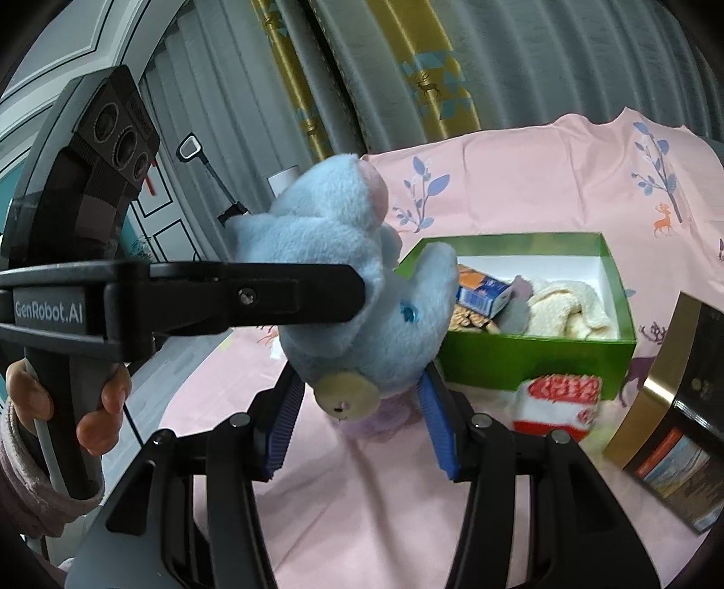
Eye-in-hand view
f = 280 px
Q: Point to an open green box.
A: (534, 358)
